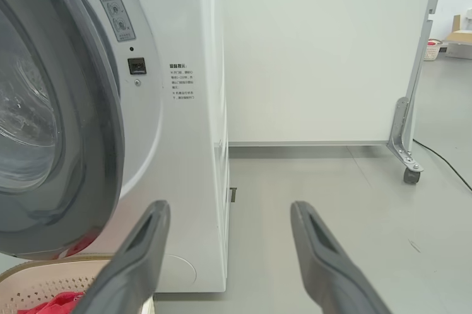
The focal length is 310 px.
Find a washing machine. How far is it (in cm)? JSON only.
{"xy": [17, 110], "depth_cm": 45.2}
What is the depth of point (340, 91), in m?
0.955
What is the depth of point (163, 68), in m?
0.371
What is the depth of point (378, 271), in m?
0.659
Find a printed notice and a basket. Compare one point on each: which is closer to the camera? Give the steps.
Printed notice: at (183, 82), depth ≈ 38.0 cm
Basket: at (31, 282), depth ≈ 53.6 cm
Depths: 38.0 < 53.6
Closer: printed notice
